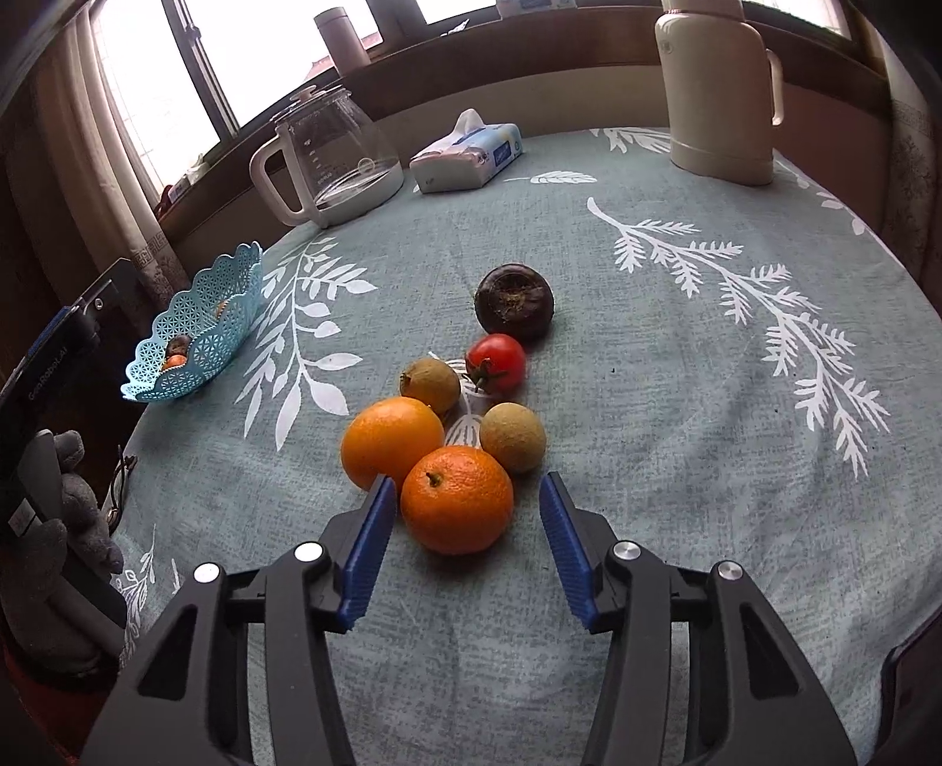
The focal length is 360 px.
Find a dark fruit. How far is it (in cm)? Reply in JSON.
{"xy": [511, 299], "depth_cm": 17.9}
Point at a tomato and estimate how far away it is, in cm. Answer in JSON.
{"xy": [495, 360], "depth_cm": 15.8}
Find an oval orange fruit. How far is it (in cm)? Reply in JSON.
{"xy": [456, 504], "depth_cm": 10.9}
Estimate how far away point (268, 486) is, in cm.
17.4
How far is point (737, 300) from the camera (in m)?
0.15
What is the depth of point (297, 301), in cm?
31.4
